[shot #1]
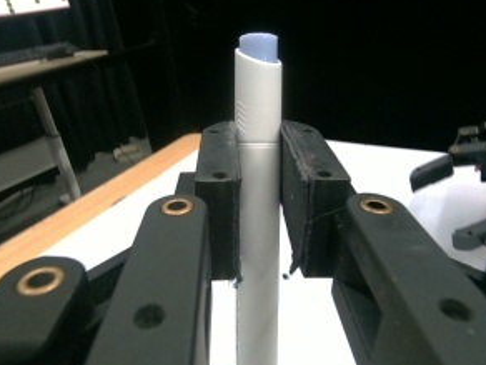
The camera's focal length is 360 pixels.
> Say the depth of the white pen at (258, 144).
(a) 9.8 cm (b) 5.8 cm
(a)
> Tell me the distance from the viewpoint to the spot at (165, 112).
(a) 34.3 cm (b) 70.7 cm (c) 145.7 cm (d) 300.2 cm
(c)
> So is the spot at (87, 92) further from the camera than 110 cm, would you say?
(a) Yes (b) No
(a)
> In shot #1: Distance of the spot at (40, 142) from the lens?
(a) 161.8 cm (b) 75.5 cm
(a)
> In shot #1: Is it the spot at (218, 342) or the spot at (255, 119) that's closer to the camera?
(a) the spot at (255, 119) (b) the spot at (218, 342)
(a)
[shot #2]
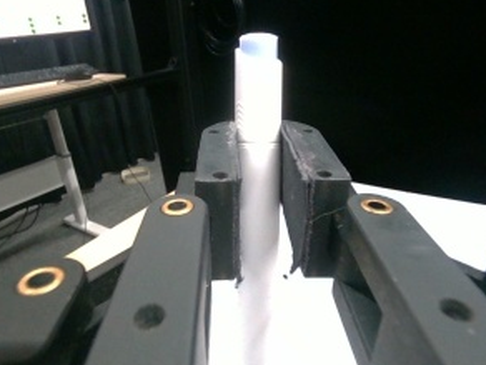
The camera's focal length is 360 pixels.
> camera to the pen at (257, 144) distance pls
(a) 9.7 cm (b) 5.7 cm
(a)
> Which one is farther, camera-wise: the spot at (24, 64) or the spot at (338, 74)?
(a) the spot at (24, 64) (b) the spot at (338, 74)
(a)
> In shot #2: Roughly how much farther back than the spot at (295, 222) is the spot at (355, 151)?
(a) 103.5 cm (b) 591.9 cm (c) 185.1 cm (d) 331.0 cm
(a)
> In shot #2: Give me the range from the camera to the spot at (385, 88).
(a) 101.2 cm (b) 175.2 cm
(a)
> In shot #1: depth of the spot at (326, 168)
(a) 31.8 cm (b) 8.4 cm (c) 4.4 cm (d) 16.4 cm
(b)
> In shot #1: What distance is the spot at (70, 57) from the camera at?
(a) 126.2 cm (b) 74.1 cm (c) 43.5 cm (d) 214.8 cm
(a)
